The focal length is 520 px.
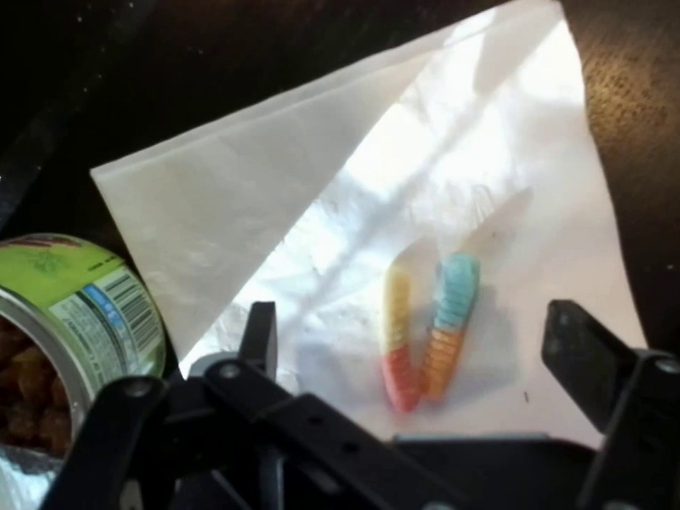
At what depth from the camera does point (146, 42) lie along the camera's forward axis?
0.18 meters

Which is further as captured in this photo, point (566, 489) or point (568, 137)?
point (568, 137)

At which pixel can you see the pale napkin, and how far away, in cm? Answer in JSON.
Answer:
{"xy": [229, 205], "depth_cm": 18.9}

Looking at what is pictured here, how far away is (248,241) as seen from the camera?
0.19m

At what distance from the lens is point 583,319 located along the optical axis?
0.470 feet

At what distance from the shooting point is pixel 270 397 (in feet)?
0.33

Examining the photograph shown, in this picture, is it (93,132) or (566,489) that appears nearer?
(566,489)

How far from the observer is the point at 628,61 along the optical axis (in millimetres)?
179

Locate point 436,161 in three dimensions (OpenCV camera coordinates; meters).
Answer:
(0.034, -0.033, 0.186)

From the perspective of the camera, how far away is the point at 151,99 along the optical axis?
0.18 m

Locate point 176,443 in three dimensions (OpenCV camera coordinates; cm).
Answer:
(-3.5, 4.0, 10.9)

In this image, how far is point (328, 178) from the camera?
187mm

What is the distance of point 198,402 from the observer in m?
0.11

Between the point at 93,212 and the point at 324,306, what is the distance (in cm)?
9.3

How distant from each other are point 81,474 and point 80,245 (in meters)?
0.12

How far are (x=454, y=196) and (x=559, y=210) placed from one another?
0.123ft

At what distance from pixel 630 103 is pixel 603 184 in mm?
28

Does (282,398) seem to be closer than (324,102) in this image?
Yes
